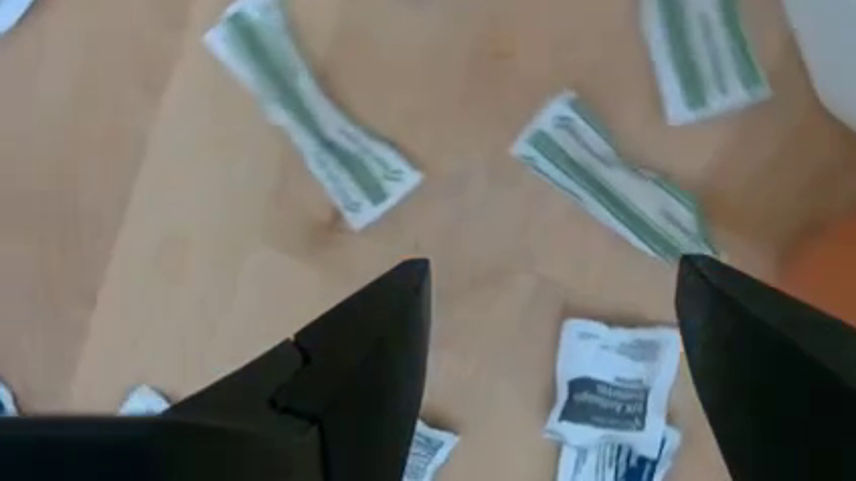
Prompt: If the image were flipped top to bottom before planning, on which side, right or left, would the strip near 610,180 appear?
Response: right

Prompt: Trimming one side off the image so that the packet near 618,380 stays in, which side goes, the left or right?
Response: left

